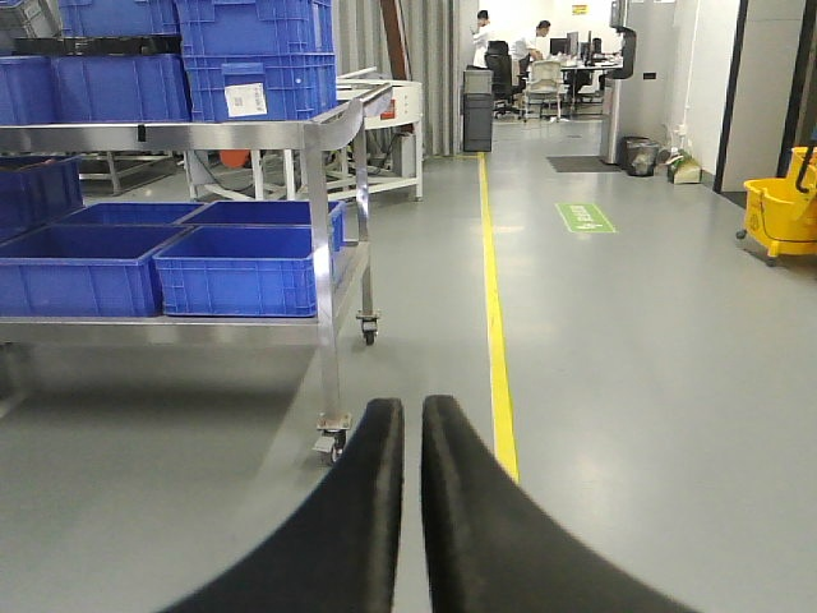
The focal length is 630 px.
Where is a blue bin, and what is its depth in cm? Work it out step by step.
Pixel: (220, 271)
Opposite edges: (158, 271), (313, 271)
Apparent size = 313 - 158 = 155 px
Actual size ≈ 40.1 cm
Distance from the camera = focal length × actual size / apparent size = 630 × 40.1 / 155 = 163.0 cm
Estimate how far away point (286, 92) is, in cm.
155.1
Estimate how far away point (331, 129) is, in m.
1.454
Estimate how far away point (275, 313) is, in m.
1.658
